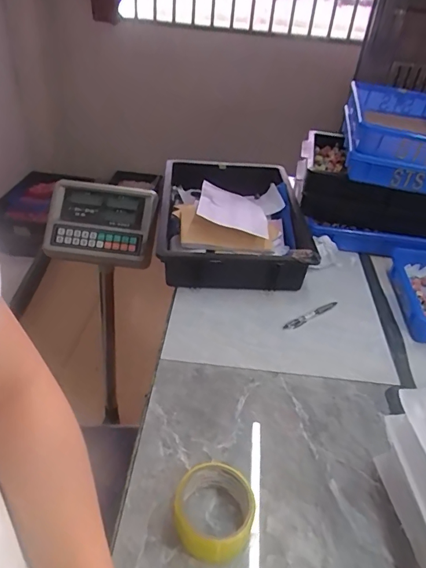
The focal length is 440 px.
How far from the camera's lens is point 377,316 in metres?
0.834

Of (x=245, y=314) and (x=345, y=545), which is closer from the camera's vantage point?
(x=345, y=545)

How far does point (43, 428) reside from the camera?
1.098 feet

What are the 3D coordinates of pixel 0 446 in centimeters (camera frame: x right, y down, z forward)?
(-16.2, 12.5, 33.6)

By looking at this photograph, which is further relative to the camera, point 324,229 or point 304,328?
point 324,229

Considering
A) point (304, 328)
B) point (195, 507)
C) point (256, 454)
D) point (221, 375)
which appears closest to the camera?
point (195, 507)

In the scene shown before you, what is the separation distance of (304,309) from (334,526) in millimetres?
399

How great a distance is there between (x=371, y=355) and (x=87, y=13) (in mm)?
2129

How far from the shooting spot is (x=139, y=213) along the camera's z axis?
38.44 inches

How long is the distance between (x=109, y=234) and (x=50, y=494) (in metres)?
0.700

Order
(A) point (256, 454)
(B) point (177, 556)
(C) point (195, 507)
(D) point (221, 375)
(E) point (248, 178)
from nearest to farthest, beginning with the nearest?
(B) point (177, 556) → (C) point (195, 507) → (A) point (256, 454) → (D) point (221, 375) → (E) point (248, 178)

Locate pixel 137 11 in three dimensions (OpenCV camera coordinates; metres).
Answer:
(-0.360, -1.300, 2.091)

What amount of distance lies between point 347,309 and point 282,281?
0.445 ft

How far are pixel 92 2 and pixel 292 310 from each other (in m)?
1.949

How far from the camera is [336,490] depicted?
56.7cm

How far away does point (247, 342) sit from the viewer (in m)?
0.776

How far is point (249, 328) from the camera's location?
80.9 centimetres

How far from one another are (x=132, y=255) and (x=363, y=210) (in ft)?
1.646

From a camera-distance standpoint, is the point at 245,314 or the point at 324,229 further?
the point at 324,229

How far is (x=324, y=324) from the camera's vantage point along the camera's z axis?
0.823 m

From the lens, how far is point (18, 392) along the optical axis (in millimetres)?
337

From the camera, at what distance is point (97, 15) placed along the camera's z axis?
2.111 metres

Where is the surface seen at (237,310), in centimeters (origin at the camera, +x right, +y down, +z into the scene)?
(4.7, 5.2, 84.5)
